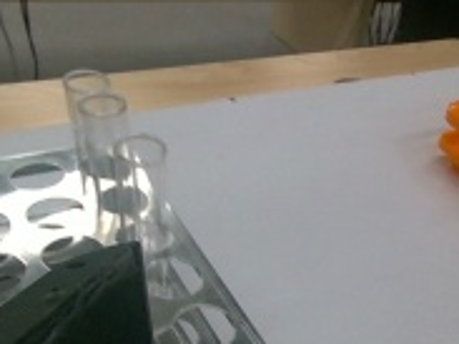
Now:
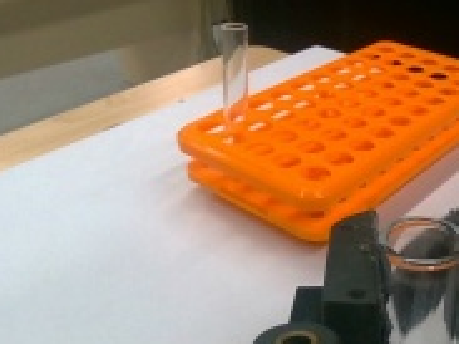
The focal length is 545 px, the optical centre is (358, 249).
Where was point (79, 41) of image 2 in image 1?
out of view
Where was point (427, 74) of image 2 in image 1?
out of view
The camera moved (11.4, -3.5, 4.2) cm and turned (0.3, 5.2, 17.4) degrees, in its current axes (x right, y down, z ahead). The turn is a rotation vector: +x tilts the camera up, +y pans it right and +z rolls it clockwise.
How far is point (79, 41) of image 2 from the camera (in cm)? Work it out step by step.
Match in image 1: out of view, so can't triangulate
Depth ≈ 148.5 cm
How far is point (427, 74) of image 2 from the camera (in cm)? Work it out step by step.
Match in image 1: out of view, so can't triangulate
Depth ≈ 44.1 cm
